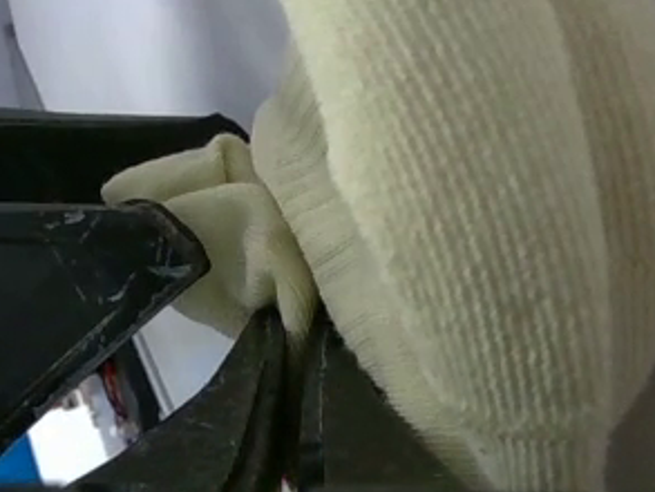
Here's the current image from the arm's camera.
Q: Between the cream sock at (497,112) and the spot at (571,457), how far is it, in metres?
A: 0.031 metres
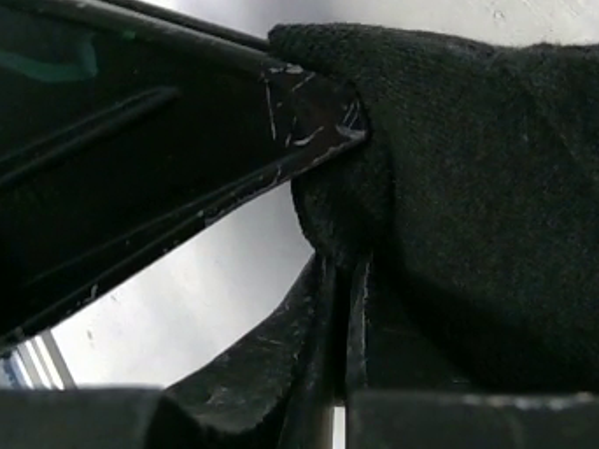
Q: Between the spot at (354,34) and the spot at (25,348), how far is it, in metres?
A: 0.325 metres
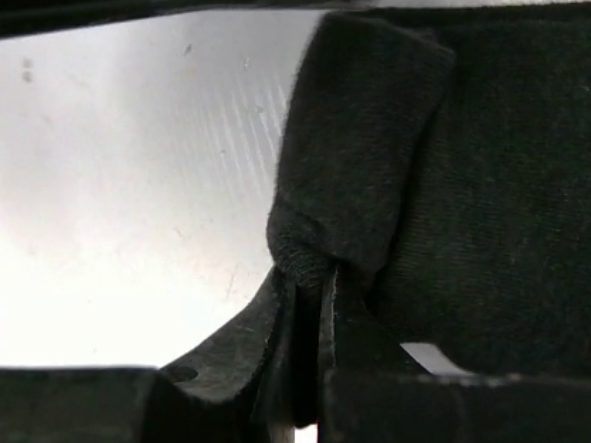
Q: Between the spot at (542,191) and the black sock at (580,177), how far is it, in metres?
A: 0.009 metres
